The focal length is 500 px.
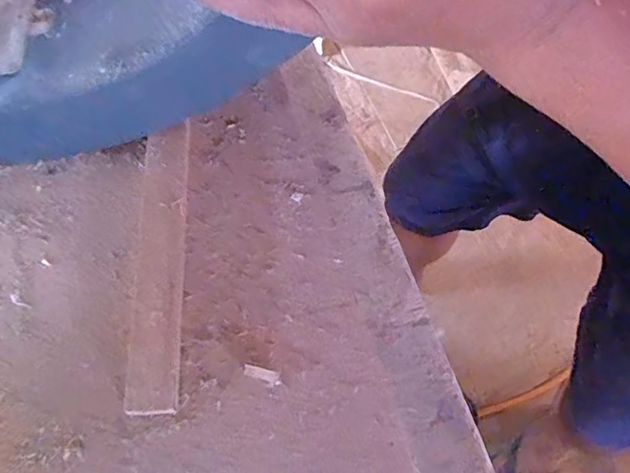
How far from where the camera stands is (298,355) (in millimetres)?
244

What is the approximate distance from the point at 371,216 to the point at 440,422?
147mm

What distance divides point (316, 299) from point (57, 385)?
0.13m

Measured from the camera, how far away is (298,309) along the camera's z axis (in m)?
0.25

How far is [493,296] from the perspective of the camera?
1165mm

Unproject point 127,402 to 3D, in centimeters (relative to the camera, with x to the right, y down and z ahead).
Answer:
(-8.4, 7.5, 22.4)

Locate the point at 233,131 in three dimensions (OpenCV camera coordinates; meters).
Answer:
(-0.049, -0.064, 0.301)

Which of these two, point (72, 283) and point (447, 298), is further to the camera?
point (447, 298)

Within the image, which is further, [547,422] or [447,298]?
[447,298]

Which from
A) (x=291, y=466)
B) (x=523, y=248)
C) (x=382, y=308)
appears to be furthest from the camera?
(x=523, y=248)

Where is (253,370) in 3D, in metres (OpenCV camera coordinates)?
(-0.029, 0.064, 0.238)

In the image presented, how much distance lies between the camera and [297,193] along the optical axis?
283mm

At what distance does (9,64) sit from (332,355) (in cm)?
22.3

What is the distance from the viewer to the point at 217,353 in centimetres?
24.4

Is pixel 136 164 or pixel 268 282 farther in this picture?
pixel 136 164

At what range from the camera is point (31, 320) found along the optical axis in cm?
25.2

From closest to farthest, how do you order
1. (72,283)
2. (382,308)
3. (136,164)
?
(72,283)
(136,164)
(382,308)

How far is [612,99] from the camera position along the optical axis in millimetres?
203

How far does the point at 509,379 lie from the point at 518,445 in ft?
0.44

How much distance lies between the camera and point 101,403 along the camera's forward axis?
23.3 cm

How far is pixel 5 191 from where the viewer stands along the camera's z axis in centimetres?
28.2

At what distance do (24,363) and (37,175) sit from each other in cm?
10.9

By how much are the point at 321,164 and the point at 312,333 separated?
172 millimetres
